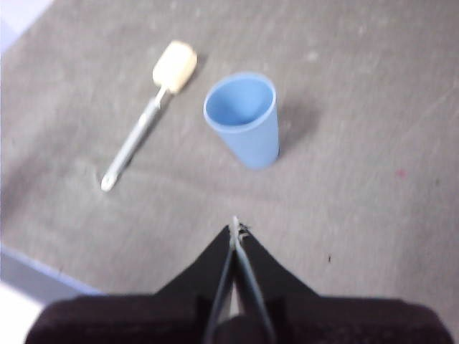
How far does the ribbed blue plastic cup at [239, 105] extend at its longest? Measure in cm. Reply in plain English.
The span of the ribbed blue plastic cup at [239, 105] along its longest direction is 11.0 cm.

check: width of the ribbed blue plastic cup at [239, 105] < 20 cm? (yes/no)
Yes.

